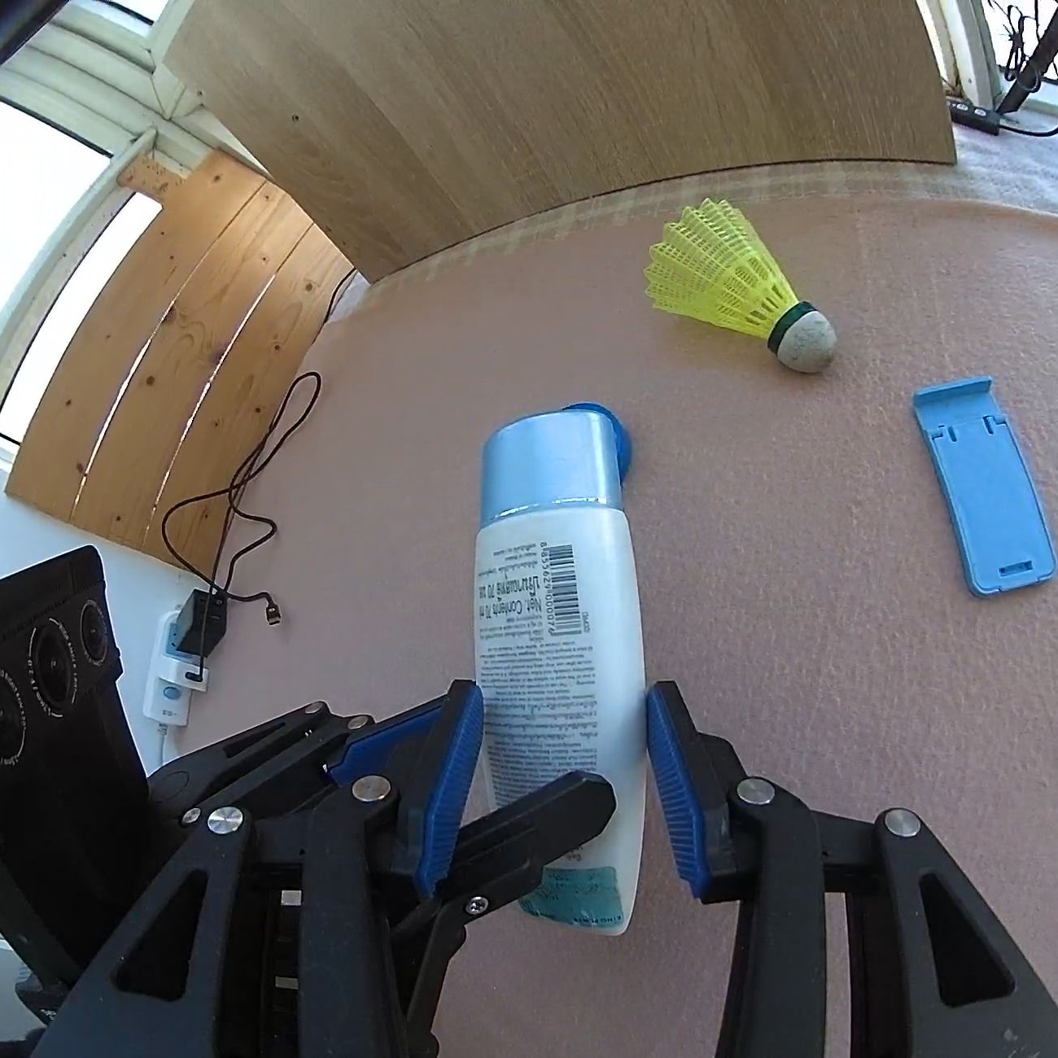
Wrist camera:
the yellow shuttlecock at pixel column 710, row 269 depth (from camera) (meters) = 0.165
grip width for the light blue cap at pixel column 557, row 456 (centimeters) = 3.7
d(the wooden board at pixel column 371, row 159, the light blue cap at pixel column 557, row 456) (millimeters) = 401
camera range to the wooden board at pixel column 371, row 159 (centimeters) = 30.4
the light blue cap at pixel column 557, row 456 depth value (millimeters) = 127
